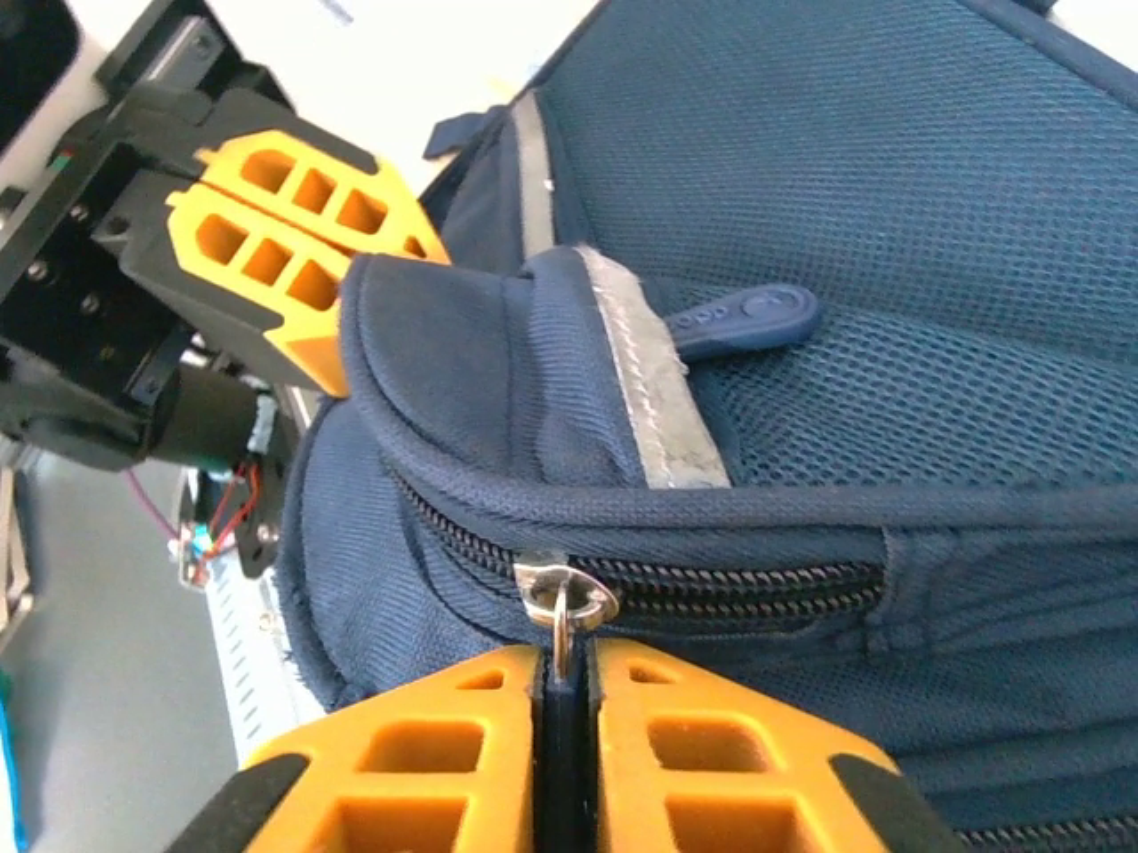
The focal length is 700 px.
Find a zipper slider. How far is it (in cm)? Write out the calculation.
Position in the image: (566, 599)
Edge pixels: (532, 621), (607, 588)
Span in the image = √((607 − 532)² + (621 − 588)²) = 82 px
Actual span ≈ 1.0 cm
Depth = focal length × actual span / span in the image = 700 × 1.0 / 82 = 8.5 cm
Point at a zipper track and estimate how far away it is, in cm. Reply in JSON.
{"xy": [843, 587], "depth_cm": 9.0}
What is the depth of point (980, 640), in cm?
10.1
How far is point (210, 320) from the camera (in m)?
0.164
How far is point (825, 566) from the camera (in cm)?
8.9
